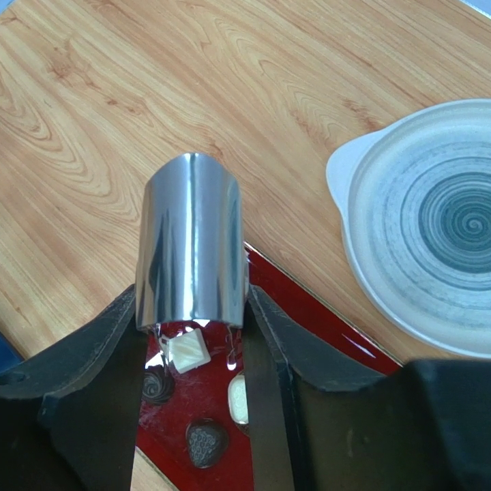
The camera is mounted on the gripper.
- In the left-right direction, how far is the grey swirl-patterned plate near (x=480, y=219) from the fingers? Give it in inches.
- 8.2 inches to the right.
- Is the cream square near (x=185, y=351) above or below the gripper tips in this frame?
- Below.
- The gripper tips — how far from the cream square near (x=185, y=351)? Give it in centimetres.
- Approximately 18.6 centimetres.
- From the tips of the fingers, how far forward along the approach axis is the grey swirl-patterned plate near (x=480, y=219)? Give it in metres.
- Approximately 0.133 metres.
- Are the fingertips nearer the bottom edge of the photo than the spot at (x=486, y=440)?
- No.
